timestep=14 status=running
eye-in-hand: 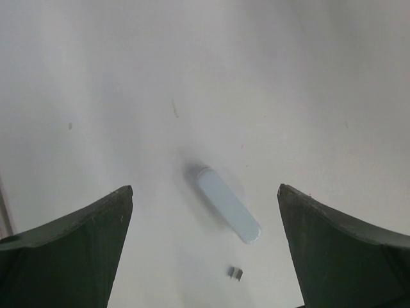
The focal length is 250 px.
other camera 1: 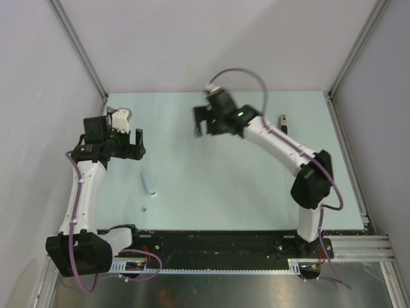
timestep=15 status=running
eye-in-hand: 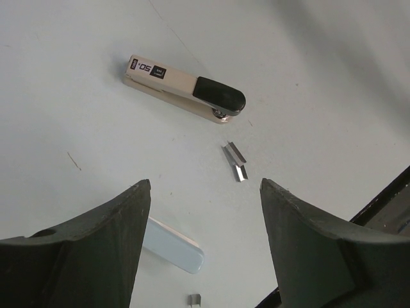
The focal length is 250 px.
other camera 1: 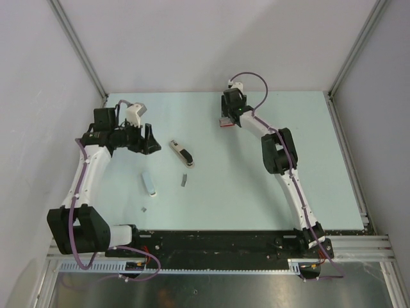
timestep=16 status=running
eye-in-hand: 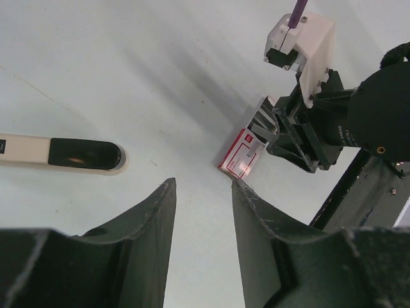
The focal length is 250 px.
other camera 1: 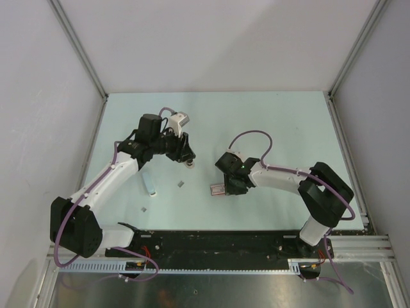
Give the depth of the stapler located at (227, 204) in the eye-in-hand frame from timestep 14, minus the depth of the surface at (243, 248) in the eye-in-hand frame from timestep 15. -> -2.1 inches
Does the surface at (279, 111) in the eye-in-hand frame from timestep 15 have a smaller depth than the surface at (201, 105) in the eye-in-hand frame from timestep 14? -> no
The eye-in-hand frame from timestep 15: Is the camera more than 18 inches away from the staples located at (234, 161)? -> no
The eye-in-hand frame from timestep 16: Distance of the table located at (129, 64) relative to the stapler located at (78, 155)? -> roughly 5.2 inches
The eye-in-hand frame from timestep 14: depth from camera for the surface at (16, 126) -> roughly 12.4 inches
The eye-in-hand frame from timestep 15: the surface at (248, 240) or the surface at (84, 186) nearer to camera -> the surface at (84, 186)
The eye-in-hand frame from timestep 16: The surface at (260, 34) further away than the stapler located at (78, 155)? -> yes
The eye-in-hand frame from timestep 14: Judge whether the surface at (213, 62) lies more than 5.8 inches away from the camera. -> yes
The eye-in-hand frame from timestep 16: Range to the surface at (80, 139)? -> roughly 9.1 inches
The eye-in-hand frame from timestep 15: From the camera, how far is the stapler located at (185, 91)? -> roughly 11.4 inches
